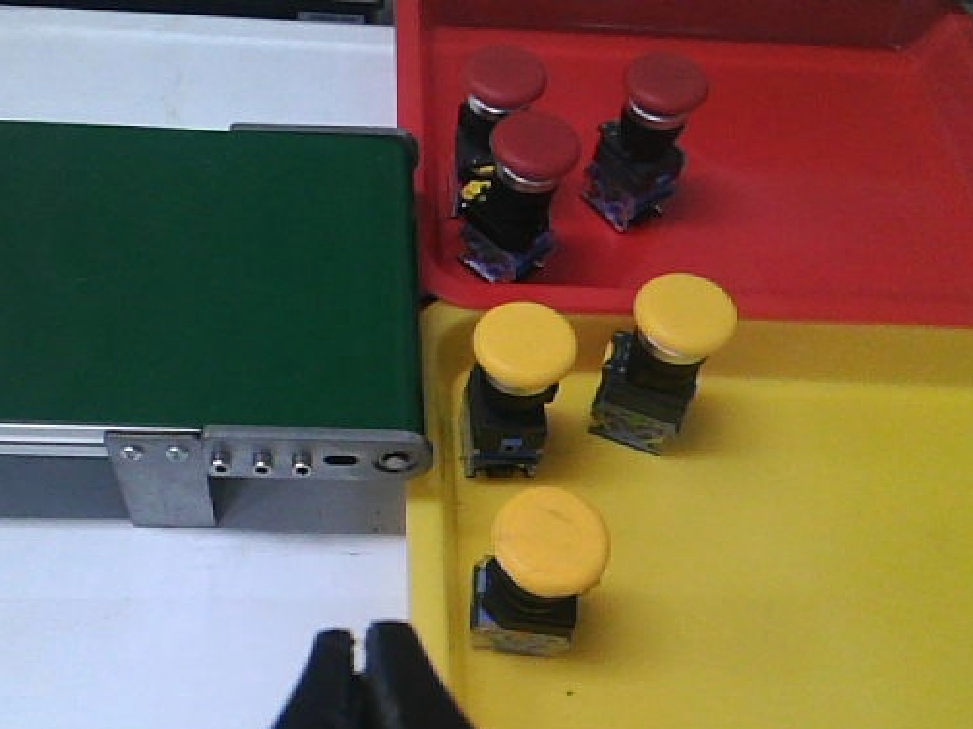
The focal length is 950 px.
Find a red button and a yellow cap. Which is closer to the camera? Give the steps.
Red button: pixel (505, 76), depth ~ 41.7 cm
Yellow cap: pixel (552, 540), depth ~ 30.3 cm
Depths: 30.3 < 41.7
Answer: yellow cap
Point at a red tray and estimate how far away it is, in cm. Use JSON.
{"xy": [826, 202], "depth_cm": 49.3}
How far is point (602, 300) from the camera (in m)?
0.410
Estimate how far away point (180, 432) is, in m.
0.326
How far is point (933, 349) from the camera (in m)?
0.420
